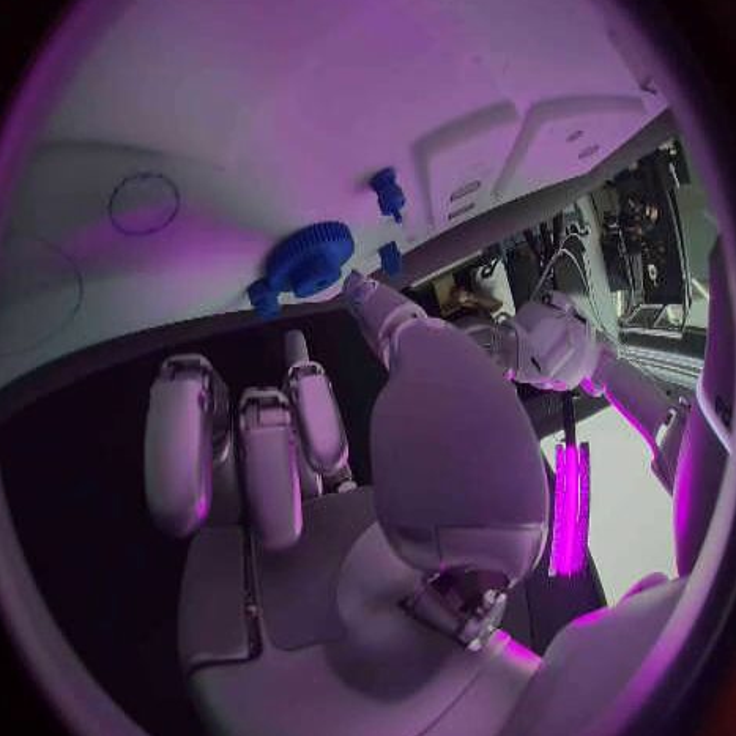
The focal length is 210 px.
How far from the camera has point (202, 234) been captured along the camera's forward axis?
0.215 feet

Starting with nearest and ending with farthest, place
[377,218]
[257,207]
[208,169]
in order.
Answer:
[208,169] → [257,207] → [377,218]

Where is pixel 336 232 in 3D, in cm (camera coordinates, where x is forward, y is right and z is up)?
(11.6, -1.8, 6.5)

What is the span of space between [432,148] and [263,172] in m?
0.076

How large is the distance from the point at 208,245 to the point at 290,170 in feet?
0.154

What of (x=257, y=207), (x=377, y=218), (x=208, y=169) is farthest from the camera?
(x=377, y=218)

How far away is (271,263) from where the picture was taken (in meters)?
0.116

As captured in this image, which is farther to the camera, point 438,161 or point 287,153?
point 438,161

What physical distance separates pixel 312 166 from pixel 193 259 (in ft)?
0.214

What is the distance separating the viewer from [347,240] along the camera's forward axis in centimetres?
12.4

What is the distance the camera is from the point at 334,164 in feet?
0.240

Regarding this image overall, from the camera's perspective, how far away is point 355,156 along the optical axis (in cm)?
7.3

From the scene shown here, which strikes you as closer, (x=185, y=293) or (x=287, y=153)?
(x=287, y=153)

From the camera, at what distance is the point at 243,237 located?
0.086 metres

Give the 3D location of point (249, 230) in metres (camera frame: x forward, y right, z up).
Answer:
(0.084, -0.056, 0.053)

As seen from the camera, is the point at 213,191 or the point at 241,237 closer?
the point at 213,191

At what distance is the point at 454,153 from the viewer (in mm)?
79

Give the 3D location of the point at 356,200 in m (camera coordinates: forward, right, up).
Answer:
(0.108, -0.006, 0.077)

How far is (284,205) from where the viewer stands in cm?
8.2

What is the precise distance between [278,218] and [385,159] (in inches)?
2.23

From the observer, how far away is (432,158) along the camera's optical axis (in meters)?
0.081

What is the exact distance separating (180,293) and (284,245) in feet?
0.216
